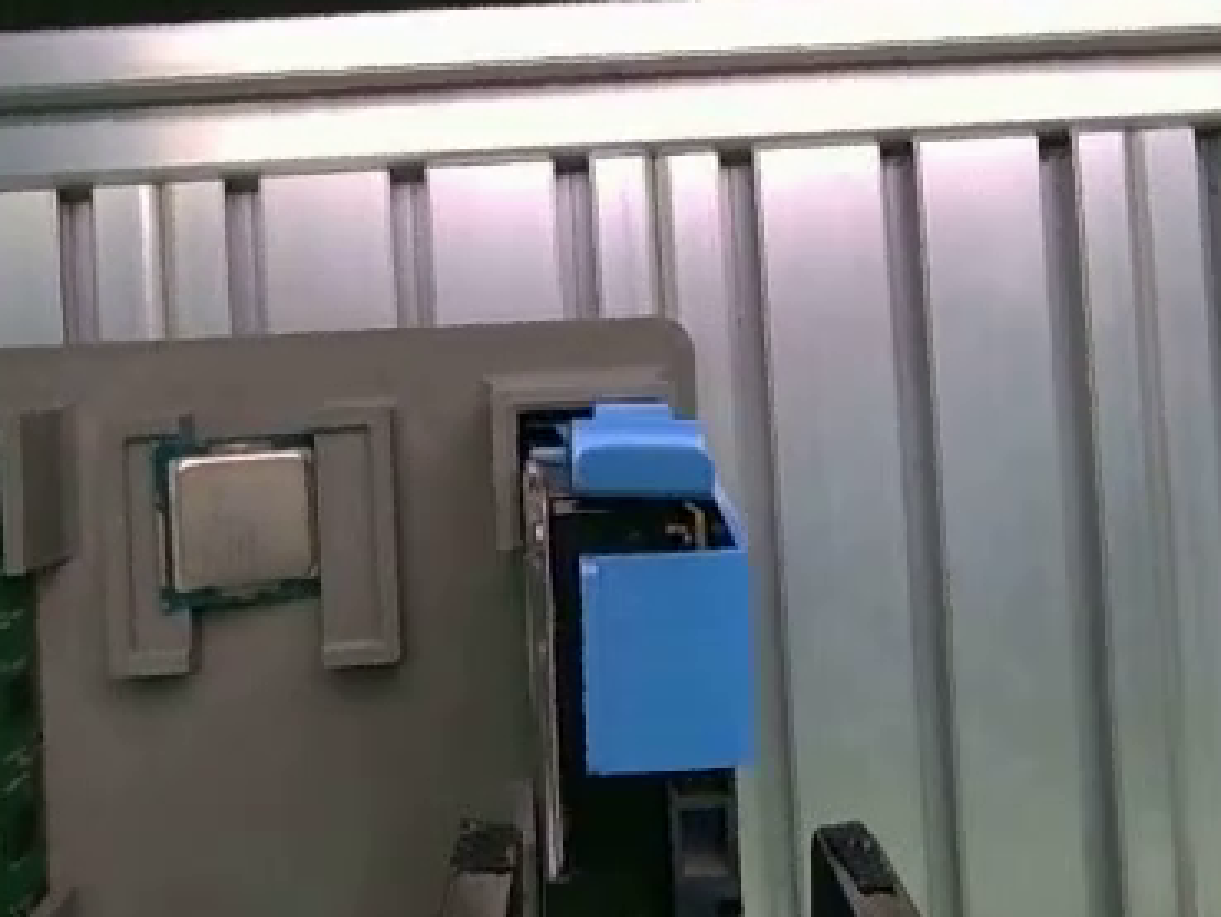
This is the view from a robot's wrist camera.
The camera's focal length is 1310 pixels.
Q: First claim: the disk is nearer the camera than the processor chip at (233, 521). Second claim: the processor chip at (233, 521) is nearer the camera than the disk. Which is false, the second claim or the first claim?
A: the second claim
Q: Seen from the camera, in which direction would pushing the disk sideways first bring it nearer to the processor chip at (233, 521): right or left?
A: left
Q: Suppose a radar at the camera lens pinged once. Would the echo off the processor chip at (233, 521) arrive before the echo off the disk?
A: no
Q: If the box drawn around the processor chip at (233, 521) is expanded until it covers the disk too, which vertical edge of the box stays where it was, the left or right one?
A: left
